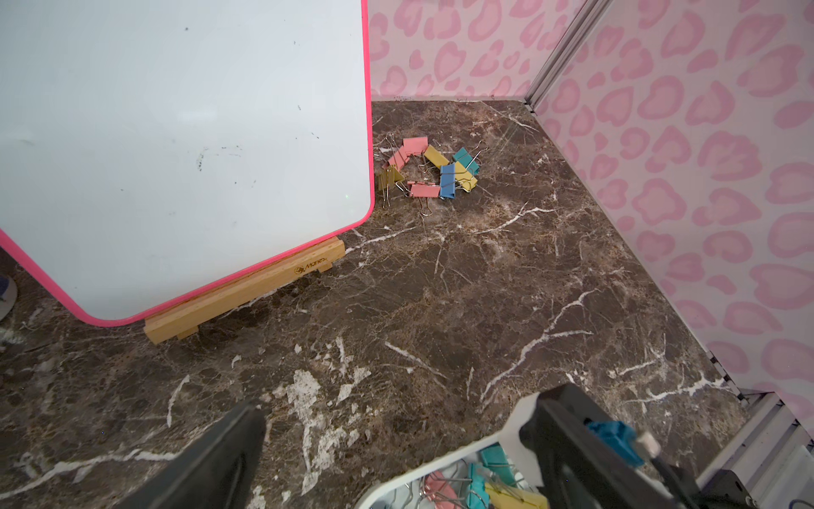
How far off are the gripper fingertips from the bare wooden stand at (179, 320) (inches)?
9.7 inches.
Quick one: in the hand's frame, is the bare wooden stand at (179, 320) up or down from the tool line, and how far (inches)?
Down by 2.9 inches.
